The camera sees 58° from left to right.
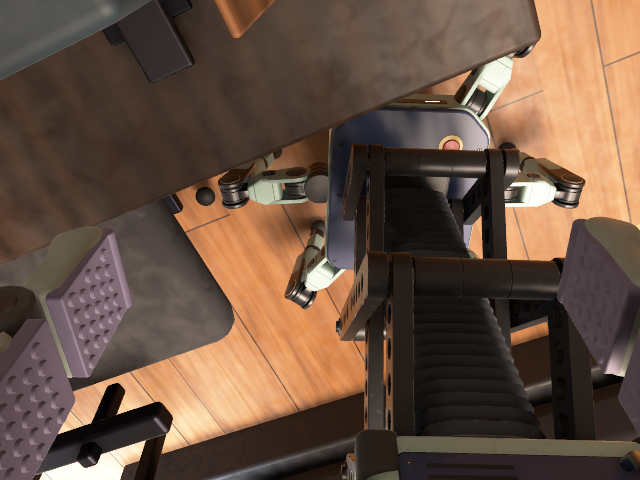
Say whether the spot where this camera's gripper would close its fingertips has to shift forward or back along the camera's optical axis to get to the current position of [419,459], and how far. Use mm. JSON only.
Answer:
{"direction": "forward", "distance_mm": 348}

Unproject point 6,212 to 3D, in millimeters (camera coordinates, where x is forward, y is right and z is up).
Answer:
(674, -368, 32)

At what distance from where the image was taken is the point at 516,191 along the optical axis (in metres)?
1.22

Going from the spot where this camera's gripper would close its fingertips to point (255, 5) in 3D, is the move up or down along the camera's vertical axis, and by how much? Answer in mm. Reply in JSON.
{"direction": "up", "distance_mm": 185}

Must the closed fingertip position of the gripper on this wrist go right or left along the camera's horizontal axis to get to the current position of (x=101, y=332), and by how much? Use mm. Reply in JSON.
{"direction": "left", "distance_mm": 54}

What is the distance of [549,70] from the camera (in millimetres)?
1337

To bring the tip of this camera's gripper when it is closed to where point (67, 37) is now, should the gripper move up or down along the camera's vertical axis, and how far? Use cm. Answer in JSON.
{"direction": "up", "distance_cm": 12.5}

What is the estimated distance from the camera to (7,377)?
0.312 feet

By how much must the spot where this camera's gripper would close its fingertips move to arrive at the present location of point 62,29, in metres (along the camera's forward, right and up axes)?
(0.195, -0.155, 0.128)

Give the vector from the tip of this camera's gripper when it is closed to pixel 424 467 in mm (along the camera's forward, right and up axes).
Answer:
(341, 83, -186)

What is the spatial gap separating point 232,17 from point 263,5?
7.1 centimetres

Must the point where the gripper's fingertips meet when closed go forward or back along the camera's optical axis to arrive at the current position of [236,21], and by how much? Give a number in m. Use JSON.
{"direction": "forward", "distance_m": 0.259}

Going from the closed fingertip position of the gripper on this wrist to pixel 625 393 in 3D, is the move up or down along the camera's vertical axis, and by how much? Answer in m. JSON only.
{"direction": "down", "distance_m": 0.024}

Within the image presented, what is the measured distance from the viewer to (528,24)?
566mm

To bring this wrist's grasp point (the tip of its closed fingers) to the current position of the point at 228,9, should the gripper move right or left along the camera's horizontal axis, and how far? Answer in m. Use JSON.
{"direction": "left", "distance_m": 0.068}

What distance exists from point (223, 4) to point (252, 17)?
0.135 feet

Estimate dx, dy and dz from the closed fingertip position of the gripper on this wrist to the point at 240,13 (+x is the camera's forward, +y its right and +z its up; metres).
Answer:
(0.270, -0.062, 0.167)

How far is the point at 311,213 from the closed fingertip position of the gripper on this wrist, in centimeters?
139.4

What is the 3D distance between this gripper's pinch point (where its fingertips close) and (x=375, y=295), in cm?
48.4
